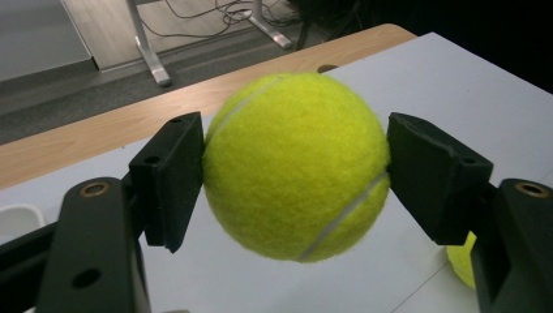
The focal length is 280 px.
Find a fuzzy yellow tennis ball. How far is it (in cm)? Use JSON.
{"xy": [296, 157], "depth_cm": 8.6}
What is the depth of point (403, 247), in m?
0.268
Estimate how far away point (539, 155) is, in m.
0.360
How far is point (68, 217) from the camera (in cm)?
6.2
